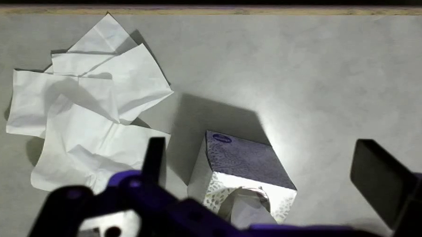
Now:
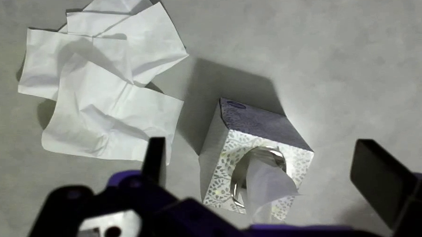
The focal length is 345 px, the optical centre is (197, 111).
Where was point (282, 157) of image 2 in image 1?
[265, 196]
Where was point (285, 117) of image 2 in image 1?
[271, 147]
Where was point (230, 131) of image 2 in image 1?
[214, 173]
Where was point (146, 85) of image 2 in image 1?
[133, 122]
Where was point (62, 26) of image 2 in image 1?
[47, 67]
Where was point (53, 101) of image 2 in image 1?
[42, 139]
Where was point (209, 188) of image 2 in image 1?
hidden
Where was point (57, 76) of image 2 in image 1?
[44, 116]
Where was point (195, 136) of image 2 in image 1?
[183, 167]
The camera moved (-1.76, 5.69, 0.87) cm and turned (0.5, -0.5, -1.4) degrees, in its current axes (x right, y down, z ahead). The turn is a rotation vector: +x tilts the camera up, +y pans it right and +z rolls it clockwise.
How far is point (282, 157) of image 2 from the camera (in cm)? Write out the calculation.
In image 1: (265, 196)
Lens distortion: small
With the camera's turn undone = (265, 196) rotated by (-0.5, 0.5, 1.4) degrees = (266, 201)
Shift in y = 201 - 157 = 44 px
Pixels from centre = 201 - 111 = 90 px
Depth = (focal length * move down - pixels from centre * move ahead) / shift = (345 * 5.69 - 90 * 0.87) / 44 = (1963.05 - 78.3) / 44 = 1884.75 / 44 = 42.8 cm
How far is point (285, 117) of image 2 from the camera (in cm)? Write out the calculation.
In image 1: (271, 147)
Lens distortion: small
With the camera's turn undone = (271, 147) rotated by (-0.5, 0.5, 1.4) degrees = (273, 152)
Shift in y = 152 - 117 = 35 px
Pixels from centre = 152 - 111 = 41 px
Depth = (focal length * move down - pixels from centre * move ahead) / shift = (345 * 5.69 - 41 * 0.87) / 35 = (1963.05 - 35.67) / 35 = 1927.38 / 35 = 55.1 cm
